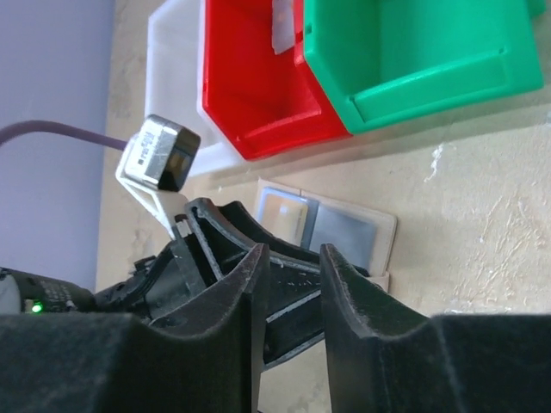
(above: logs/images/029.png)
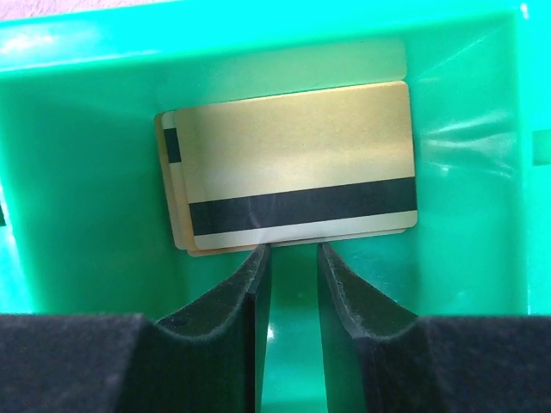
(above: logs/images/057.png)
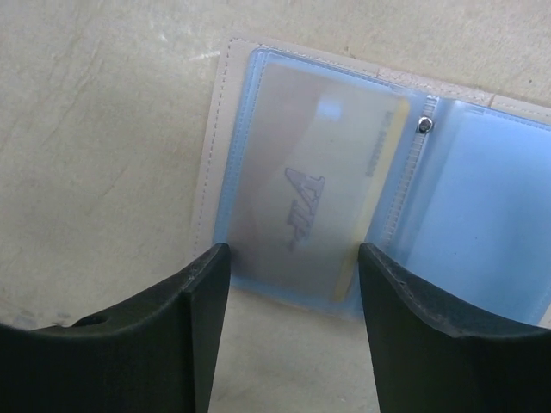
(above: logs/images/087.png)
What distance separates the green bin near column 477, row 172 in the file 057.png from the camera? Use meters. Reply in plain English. Somewhere near 0.09 meters.
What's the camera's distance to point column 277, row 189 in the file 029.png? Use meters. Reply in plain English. I'd estimate 0.37 meters.
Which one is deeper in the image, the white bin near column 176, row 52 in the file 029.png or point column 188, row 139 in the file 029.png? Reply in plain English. the white bin near column 176, row 52 in the file 029.png
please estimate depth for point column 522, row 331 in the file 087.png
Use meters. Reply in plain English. 0.06 meters.
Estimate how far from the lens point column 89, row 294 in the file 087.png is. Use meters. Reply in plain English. About 0.18 meters from the camera.
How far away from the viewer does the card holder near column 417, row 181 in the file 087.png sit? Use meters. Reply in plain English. Maybe 0.14 meters.
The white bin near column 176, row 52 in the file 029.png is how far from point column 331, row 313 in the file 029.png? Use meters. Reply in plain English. 0.41 meters or so.
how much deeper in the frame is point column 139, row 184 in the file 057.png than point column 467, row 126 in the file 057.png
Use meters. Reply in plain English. Roughly 0.04 meters farther from the camera.
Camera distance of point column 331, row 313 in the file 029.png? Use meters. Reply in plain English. 0.10 meters from the camera.
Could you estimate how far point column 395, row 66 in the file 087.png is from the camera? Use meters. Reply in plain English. The camera is 0.14 meters from point column 395, row 66 in the file 087.png.
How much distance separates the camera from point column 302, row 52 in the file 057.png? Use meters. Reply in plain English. I'd say 0.08 meters.
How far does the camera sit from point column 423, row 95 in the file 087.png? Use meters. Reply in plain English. Roughly 0.14 meters from the viewpoint.
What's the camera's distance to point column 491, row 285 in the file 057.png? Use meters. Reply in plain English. Roughly 0.09 meters.
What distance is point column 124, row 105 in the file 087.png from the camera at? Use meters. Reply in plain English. Point column 124, row 105 in the file 087.png sits about 0.16 meters away.
